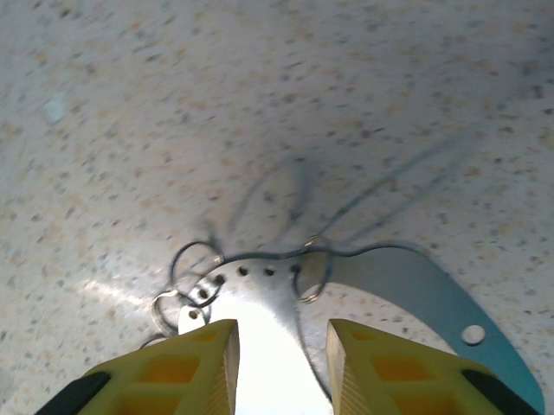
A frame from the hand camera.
[request] closer to camera: the spot at x=537, y=30 or the spot at x=389, y=340? Tell me briefly.
[reply] That would be the spot at x=389, y=340.
[request] closer to camera: the spot at x=209, y=356 or the spot at x=80, y=70? Tell me briefly.
[reply] That would be the spot at x=209, y=356.
[request] closer to camera: the spot at x=409, y=66 or the spot at x=373, y=354? Tell me briefly.
[reply] That would be the spot at x=373, y=354.
[request] Camera distance of the spot at x=54, y=239 in centimeters? Tell me briefly.
[reply] Close to 12.8 cm.
[request] Quick check: how far is the spot at x=80, y=70 from the spot at x=389, y=340 in centimeters? Tell me briefly.
[reply] Around 12.8 cm, point to point.
